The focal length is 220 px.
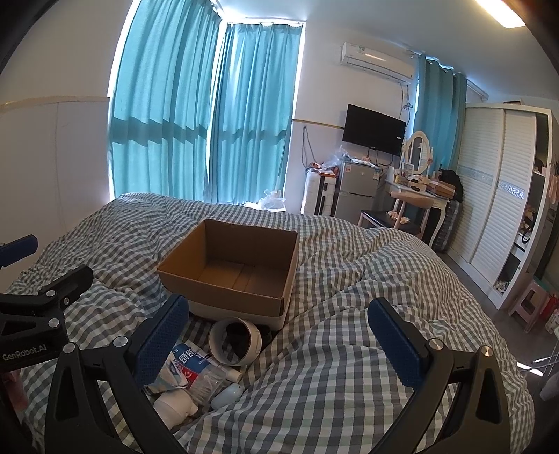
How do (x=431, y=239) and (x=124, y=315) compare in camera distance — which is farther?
(x=431, y=239)

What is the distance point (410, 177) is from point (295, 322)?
7.819ft

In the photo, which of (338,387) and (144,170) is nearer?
(338,387)

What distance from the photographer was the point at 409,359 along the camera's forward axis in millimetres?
60

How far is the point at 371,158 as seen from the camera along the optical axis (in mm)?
2195

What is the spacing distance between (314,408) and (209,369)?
15.0 centimetres

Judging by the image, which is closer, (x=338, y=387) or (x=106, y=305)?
(x=338, y=387)

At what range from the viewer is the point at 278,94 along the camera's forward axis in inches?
81.61

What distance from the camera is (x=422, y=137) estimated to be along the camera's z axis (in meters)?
1.949

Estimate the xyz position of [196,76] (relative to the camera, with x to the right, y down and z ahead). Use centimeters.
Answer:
(-75.0, -143.7, 146.5)

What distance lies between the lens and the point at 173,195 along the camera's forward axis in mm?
1674

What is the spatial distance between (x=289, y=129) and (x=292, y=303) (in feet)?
7.370

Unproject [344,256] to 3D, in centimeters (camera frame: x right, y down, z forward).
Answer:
(18.3, 6.1, 58.6)

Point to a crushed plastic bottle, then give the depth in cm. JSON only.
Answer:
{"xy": [199, 370], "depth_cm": 22.2}

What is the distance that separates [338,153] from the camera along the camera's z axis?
6.801 ft

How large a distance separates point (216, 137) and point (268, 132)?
1.969 ft

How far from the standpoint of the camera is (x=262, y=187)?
100.62 inches

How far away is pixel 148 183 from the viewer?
1.258 meters
